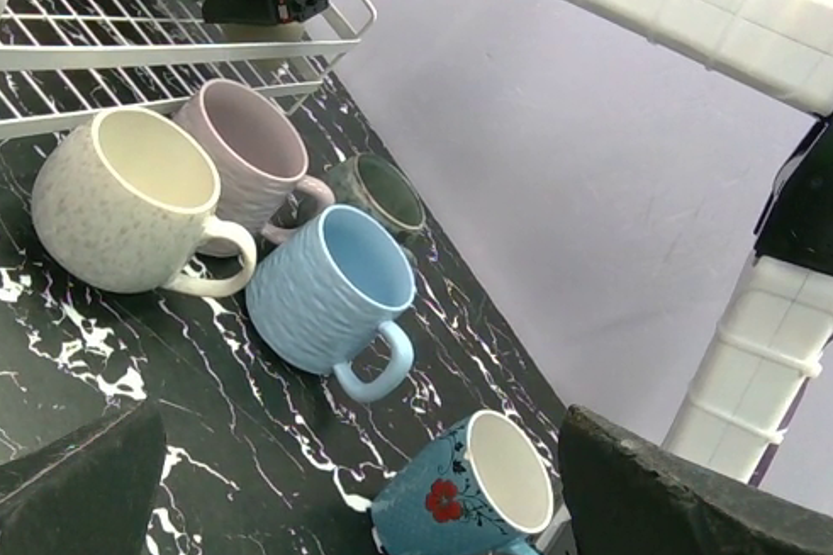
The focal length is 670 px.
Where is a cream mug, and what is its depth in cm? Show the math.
Pixel: (128, 192)
Endpoints: (32, 197), (215, 204)
Size in pixels = sqrt((215 - 32)^2 + (204 - 197)^2) = 183 px
Physical size: about 9.8 cm
Depth = focal length * physical size / size in pixels = 670 * 9.8 / 183 = 35.9 cm
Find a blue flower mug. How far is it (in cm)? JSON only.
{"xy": [474, 494], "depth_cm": 38.6}
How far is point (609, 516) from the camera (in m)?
0.116
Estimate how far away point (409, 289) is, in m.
0.484
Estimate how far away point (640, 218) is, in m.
0.706
